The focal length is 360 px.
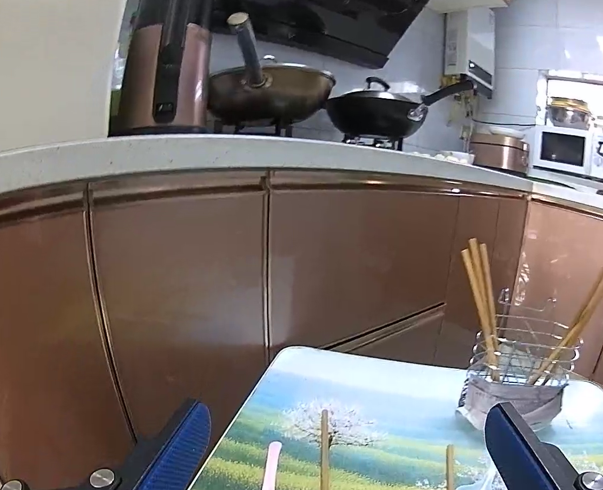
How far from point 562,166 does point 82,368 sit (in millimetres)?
2031

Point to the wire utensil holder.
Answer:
(523,365)

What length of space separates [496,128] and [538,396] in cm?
156.8

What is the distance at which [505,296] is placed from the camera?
4.114 feet

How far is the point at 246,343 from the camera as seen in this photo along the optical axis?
56.6cm

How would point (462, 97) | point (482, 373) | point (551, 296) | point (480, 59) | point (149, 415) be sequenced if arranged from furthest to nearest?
point (462, 97) > point (480, 59) > point (551, 296) > point (149, 415) > point (482, 373)

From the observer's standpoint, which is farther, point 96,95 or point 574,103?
point 574,103

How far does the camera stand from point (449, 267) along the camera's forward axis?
2.980ft

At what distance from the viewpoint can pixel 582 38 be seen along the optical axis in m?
1.278

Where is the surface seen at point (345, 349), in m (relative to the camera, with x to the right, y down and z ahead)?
(0.089, 0.213, 0.714)

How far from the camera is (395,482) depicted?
31.5 centimetres

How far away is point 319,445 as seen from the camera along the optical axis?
1.240 feet

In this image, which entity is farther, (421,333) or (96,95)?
(421,333)

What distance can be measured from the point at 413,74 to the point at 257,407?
155.7cm

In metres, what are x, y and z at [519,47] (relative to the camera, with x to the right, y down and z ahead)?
(1.161, -1.187, 1.562)

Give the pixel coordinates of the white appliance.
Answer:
(29, 36)

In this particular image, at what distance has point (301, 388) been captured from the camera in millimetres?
492

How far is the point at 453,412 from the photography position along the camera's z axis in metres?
0.432

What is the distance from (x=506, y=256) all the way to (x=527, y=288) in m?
0.229
